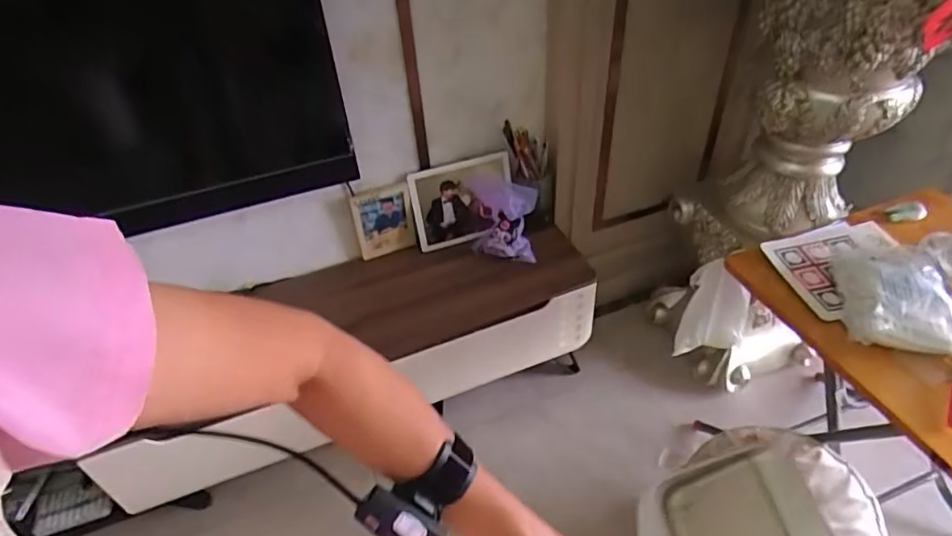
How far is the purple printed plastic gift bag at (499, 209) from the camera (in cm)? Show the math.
Edge pixels: (499, 177), (499, 257)
True size ≈ 21.5 cm
Size in the image = 257 - 177 = 80 px
Focal length ≈ 570 px
Depth = focal length · true size / size in the image = 570 · 21.5 / 80 = 153.2 cm
